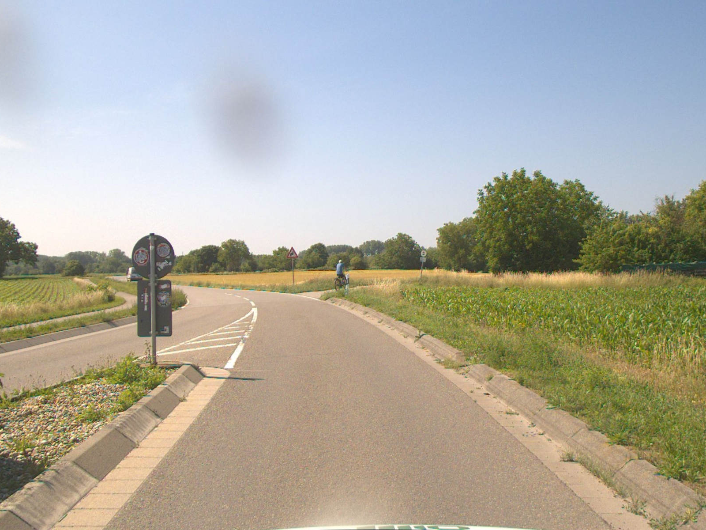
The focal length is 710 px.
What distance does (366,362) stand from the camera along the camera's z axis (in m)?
11.3

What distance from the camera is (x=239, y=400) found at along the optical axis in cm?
810

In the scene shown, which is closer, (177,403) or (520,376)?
(177,403)

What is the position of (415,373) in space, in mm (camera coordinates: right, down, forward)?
(888, 1465, 10071)

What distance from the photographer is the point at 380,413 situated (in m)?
7.25

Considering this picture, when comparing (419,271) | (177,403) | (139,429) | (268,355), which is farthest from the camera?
(419,271)

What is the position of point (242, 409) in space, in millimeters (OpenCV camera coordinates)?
(-1165, 1450, 7553)

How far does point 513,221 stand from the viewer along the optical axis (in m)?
68.4

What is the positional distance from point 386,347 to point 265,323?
6.59m

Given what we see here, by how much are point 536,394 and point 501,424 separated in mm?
935

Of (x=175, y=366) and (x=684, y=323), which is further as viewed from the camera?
(x=684, y=323)

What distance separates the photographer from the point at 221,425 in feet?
22.5

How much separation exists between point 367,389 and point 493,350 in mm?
2056

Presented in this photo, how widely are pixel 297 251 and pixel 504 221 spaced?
26127mm

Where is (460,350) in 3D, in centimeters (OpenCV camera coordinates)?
(174, 132, 1143)

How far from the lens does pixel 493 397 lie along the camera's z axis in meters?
8.26

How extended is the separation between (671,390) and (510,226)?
60068mm

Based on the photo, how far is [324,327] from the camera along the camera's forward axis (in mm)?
17630

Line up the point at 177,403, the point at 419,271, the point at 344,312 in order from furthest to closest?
the point at 419,271
the point at 344,312
the point at 177,403

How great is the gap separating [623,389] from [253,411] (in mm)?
3833

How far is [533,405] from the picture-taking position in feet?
24.2

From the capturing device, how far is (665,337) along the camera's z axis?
1353 centimetres

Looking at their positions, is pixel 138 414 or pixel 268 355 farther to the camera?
pixel 268 355
